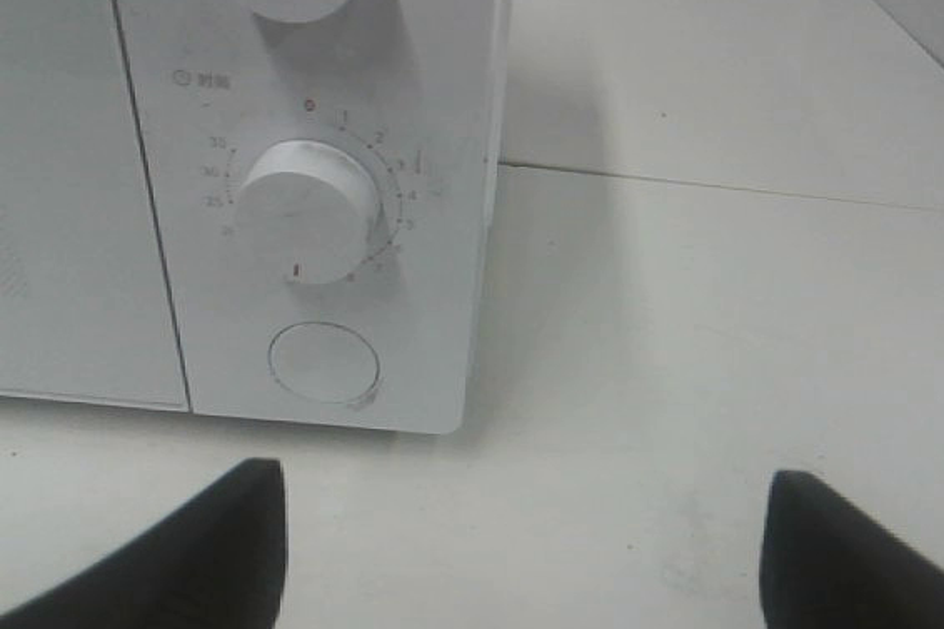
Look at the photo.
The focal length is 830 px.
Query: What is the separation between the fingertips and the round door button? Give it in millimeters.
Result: Approx. 166 millimetres.
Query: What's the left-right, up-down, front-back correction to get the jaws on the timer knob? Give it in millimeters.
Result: Left: 58 millimetres, then up: 16 millimetres, then forward: 116 millimetres.
